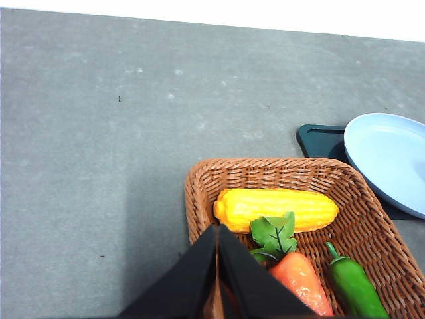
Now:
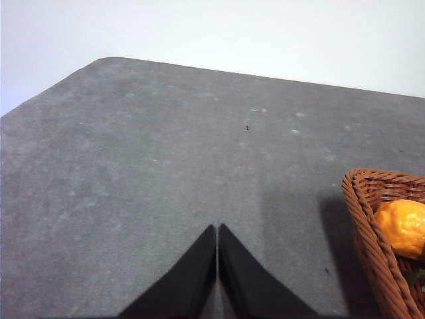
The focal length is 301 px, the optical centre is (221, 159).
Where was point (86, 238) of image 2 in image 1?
out of view
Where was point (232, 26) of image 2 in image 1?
out of view
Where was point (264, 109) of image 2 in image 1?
[140, 69]
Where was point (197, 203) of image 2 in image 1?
[58, 209]
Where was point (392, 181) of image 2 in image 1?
[233, 168]
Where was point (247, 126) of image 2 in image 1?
[119, 97]
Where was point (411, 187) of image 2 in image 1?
[249, 170]
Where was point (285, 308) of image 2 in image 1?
on the gripper
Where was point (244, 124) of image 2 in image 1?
[115, 94]
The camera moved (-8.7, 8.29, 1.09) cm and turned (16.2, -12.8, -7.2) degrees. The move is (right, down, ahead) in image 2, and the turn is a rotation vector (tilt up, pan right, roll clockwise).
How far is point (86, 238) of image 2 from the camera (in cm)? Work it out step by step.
Match in image 1: out of view, so can't triangulate
Estimated depth ~ 26.6 cm
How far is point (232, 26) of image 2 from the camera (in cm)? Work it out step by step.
Match in image 1: out of view, so can't triangulate
Estimated depth ~ 67.6 cm
